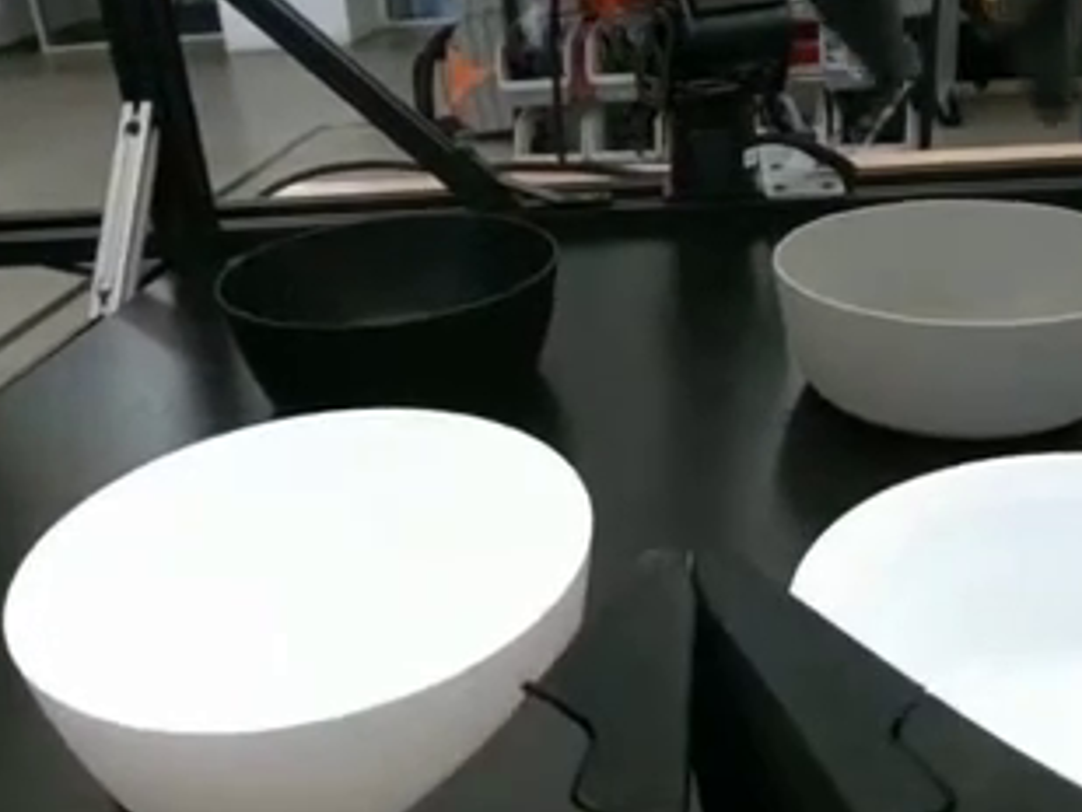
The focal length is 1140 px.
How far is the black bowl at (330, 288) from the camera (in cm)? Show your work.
True size ≈ 15.5 cm
Edges: (225, 311), (551, 311)
Apparent size = 551 − 225 = 326 px
Distance = focal length × true size ÷ apparent size = 1140 × 15.5 ÷ 326 = 54.2 cm
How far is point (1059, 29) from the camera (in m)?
0.449
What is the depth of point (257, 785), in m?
0.256
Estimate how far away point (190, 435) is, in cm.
51.9
